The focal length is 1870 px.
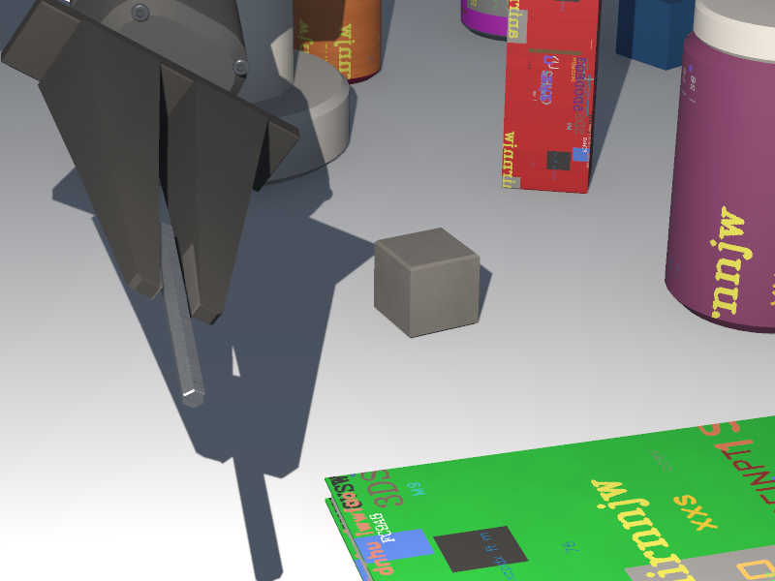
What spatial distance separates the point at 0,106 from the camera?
41.04 inches

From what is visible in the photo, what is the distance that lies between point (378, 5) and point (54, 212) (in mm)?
259

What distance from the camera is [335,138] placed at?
96.1 cm

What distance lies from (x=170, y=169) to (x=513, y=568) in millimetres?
188

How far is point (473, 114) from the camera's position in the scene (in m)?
1.037

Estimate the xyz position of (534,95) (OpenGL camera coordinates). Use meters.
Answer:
(0.072, 0.096, -0.916)

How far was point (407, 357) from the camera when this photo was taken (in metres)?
0.773

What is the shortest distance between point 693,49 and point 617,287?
0.393 feet

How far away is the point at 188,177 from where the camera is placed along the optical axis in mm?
507

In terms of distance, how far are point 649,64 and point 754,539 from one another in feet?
1.745

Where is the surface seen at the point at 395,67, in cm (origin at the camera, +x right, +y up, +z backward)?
(0.5, 13.3, -110.9)

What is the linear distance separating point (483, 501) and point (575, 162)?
1.021 feet

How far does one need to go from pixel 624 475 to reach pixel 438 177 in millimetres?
313

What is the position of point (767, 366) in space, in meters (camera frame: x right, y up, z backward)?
(0.157, -0.031, -0.769)

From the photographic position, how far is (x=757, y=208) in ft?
2.517

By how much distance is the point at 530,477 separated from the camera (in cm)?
66.9

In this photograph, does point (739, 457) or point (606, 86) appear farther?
point (606, 86)

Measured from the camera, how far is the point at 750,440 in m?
0.695

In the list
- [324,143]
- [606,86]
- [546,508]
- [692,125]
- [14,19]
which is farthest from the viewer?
[14,19]

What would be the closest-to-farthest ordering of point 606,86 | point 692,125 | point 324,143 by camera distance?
point 692,125 < point 324,143 < point 606,86

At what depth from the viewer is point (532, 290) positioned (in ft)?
2.731

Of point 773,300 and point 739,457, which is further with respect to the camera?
point 773,300
